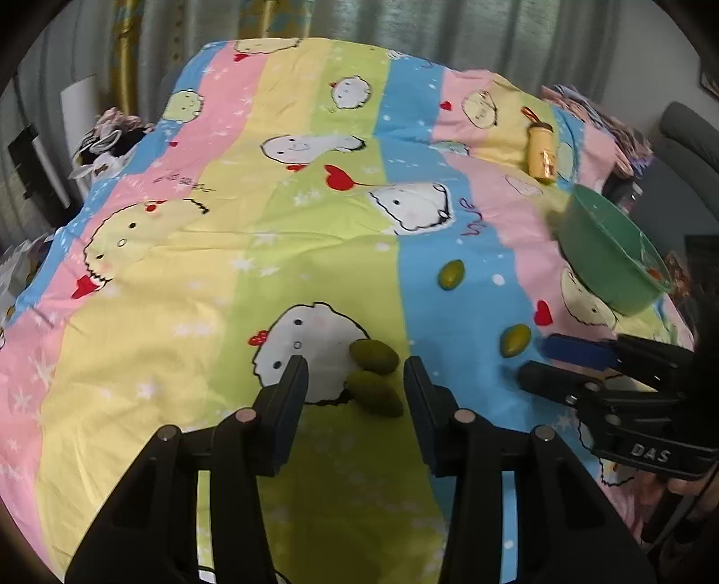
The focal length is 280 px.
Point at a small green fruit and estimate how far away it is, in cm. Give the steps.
Pixel: (368, 388)
Edges: (362, 407), (388, 383)
Size in pixels = √((388 - 362)² + (407 - 383)²) = 35 px
Real size ≈ 1.8 cm
Depth = focal length · real size / size in pixels = 280 · 1.8 / 35 = 14.4 cm
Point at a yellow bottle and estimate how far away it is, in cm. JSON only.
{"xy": [540, 148], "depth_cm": 45.4}
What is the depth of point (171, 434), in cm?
6.3
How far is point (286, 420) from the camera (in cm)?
8.3
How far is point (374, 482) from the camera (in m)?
0.111
